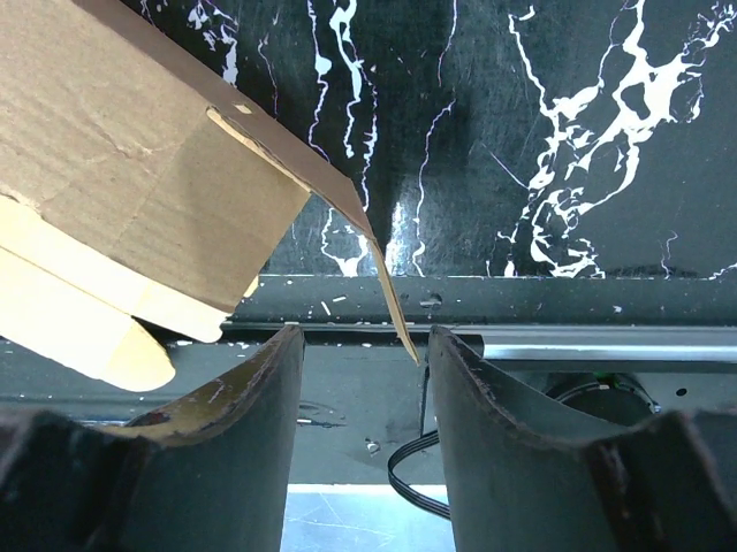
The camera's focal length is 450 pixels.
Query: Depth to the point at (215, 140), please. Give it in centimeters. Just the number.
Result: 11.9
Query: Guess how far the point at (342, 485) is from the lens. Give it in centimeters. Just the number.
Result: 31.6
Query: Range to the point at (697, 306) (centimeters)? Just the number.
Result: 24.8
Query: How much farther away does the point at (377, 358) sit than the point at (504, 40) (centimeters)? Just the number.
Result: 7.4
